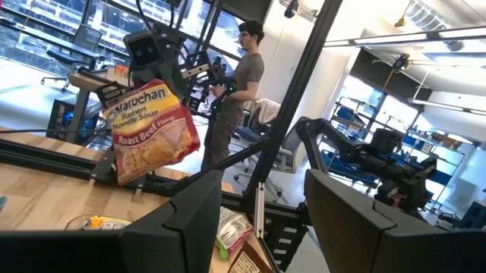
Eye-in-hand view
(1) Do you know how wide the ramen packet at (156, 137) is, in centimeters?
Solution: 10.5 centimeters
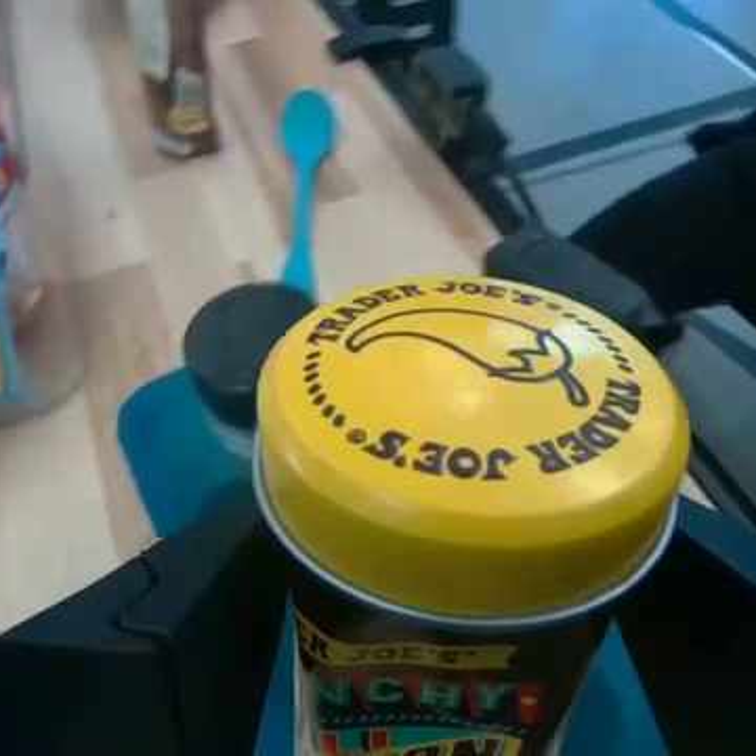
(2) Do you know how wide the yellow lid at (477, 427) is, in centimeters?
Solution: 4.4 centimeters
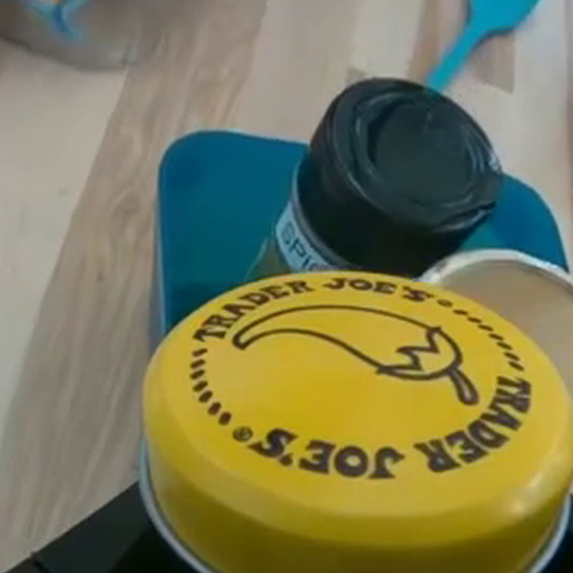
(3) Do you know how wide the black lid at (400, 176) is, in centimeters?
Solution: 4.6 centimeters
